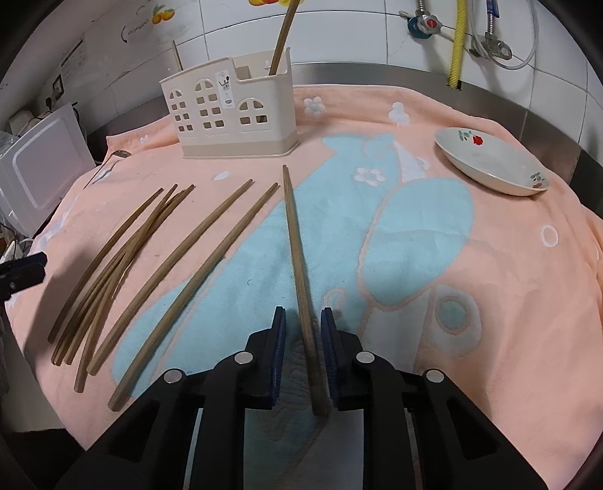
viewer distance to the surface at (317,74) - 11.9 in
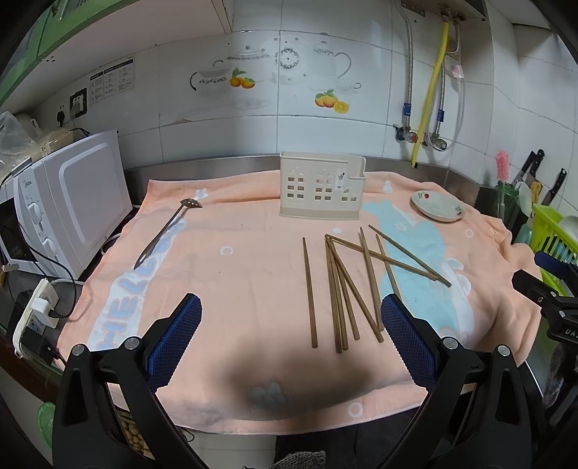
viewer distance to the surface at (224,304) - 11.7 in
